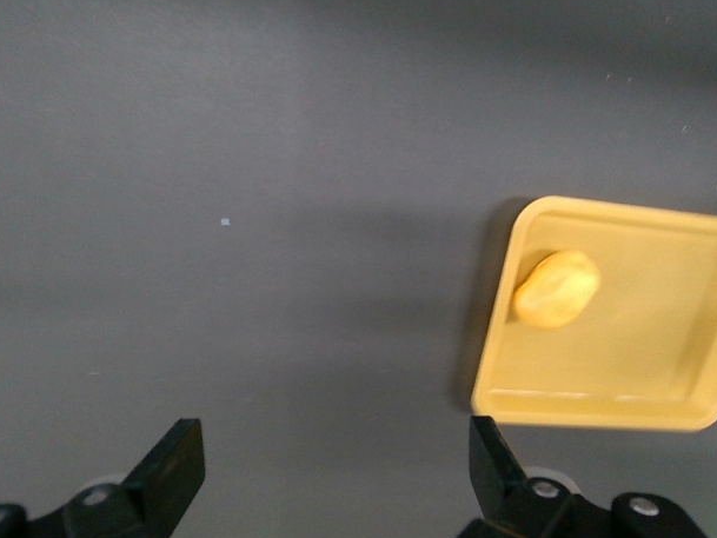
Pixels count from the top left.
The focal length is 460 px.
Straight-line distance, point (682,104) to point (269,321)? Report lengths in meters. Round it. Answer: 0.48 meters.
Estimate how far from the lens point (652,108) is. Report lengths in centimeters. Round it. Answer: 45 centimeters.
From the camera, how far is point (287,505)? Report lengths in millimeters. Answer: 559 millimeters.
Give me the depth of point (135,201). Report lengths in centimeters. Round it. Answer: 43 centimeters.
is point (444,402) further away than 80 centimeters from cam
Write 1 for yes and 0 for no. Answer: 0
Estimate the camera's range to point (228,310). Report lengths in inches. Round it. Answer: 19 inches.
